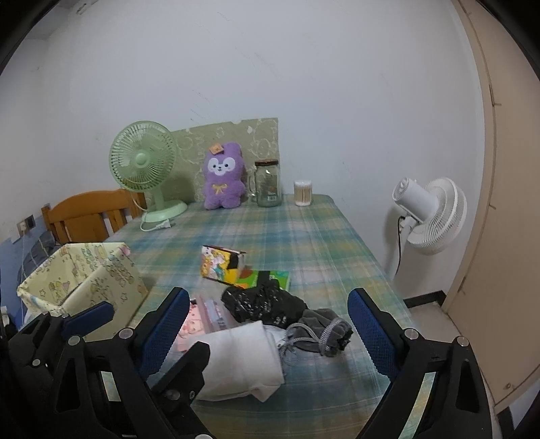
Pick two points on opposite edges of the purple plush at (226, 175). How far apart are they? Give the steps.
True size ≈ 13.5 cm
Endpoints: (204, 176), (245, 175)
Apparent size = sqrt((245 - 204)^2 + (176 - 175)^2) = 41 px
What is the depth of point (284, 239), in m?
0.439
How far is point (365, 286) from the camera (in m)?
0.285
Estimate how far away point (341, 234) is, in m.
0.443
